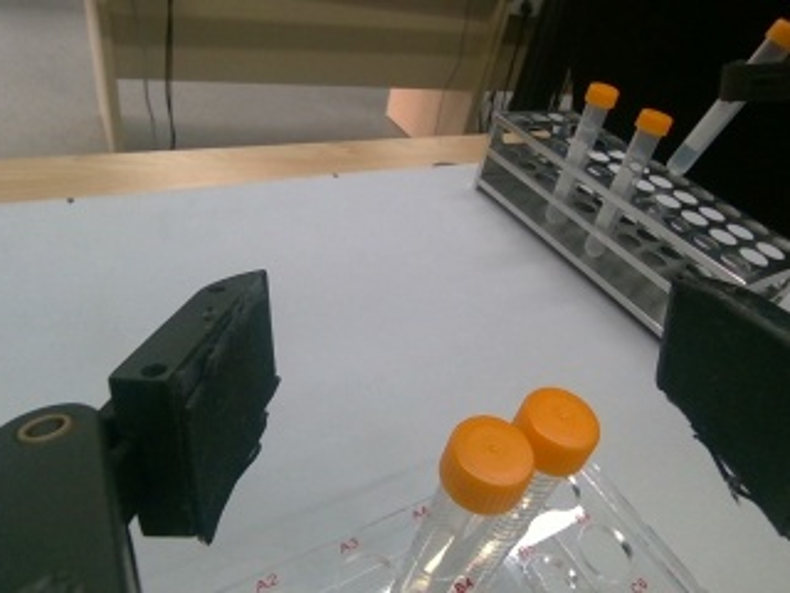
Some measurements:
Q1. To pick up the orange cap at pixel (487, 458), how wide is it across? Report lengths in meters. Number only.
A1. 0.020

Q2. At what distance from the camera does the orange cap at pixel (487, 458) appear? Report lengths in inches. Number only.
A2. 4.8

